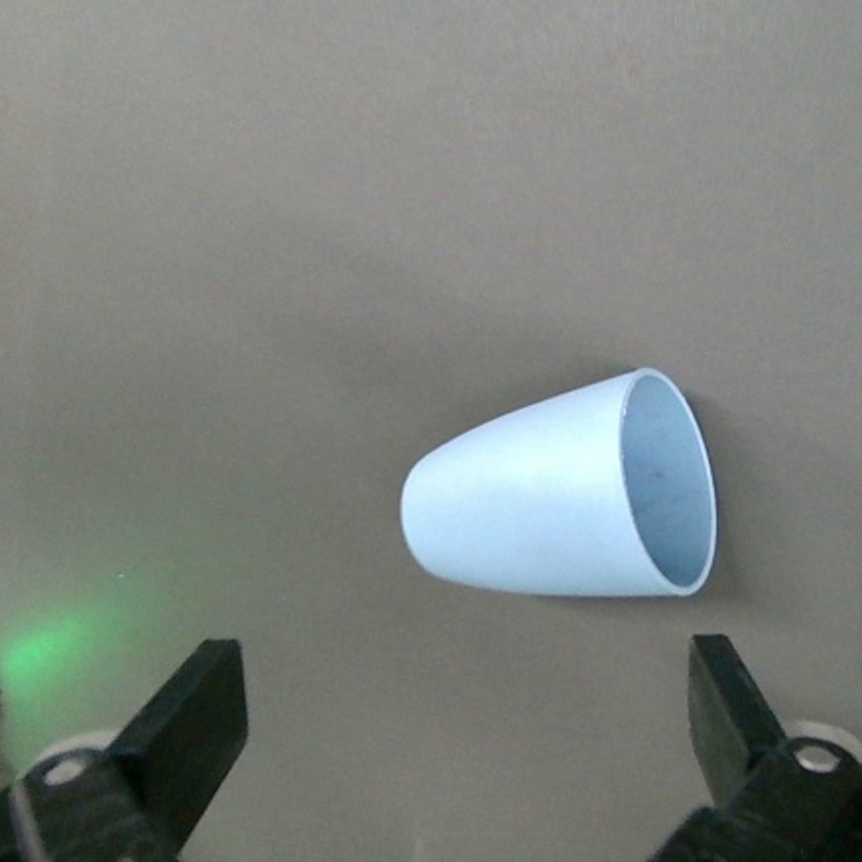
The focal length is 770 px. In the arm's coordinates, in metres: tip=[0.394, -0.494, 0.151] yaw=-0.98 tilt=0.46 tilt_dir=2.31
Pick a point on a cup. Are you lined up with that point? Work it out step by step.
Cup: at (561, 489)
Going straight down, the gripper lands at: (605, 557)
Gap right in the picture: about -0.014 m
Gap up in the picture: about 0.021 m
Picture right, in the arm's axes = (cos(yaw), sin(yaw)) = (cos(-0.98), sin(-0.98)) = (0.557, -0.830)
Picture up, in the arm's axes = (-sin(yaw), cos(yaw)) = (0.830, 0.557)
Move = gap right * picture right + gap up * picture up = -0.014 * (0.557, -0.830) + 0.021 * (0.830, 0.557) = (0.010, 0.023) m
Goal = tip + move = (0.394, -0.494) + (0.010, 0.023) = (0.404, -0.471) m
Length of the move = sqrt(0.010^2 + 0.023^2) = 0.025 m
Lined up (within 0.02 m)? 0.025 >= 0.02, so no
